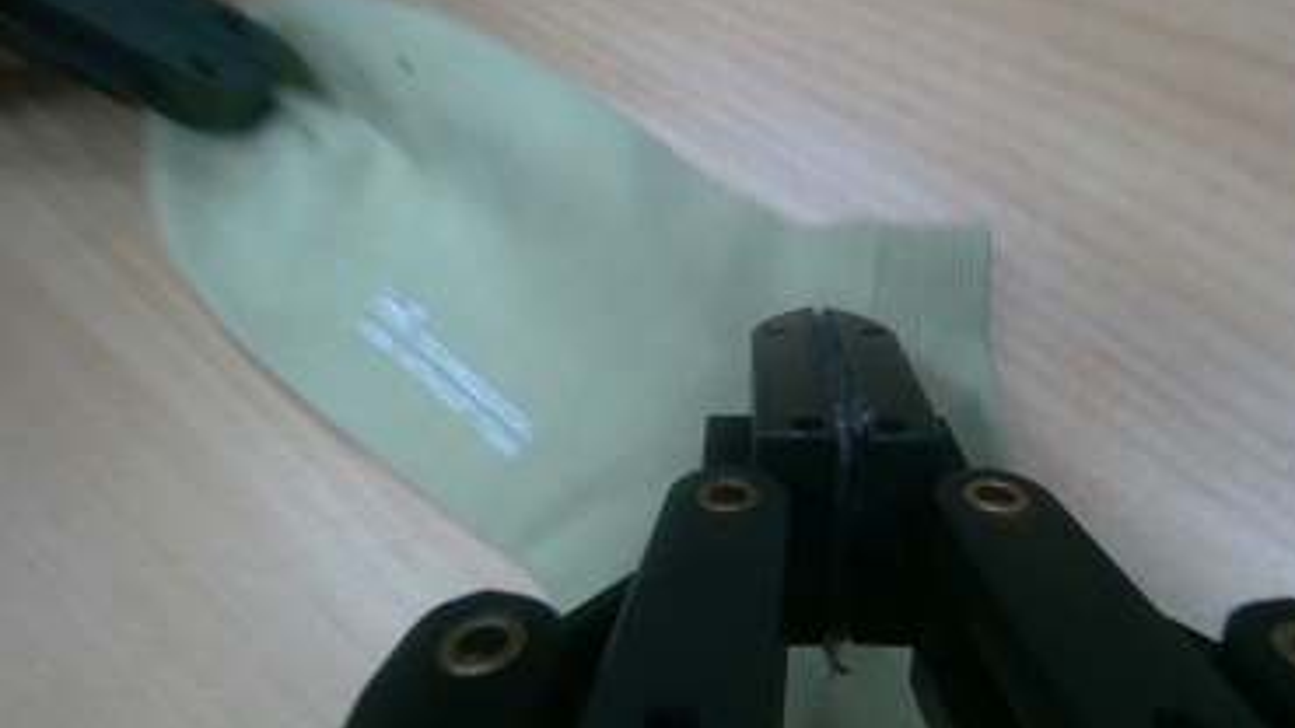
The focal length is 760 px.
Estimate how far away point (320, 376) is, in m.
0.140
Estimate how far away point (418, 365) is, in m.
0.138
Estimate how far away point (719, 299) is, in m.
0.124
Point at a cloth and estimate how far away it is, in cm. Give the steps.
Location: (467, 257)
Opposite edges: (480, 530), (639, 126)
Span in pixels = sqrt((639 - 480)**2 + (530 - 126)**2) = 434 px
Real span ~ 8.2 cm
Distance = focal length * real span / span in pixels = 760 * 8.2 / 434 = 14.4 cm
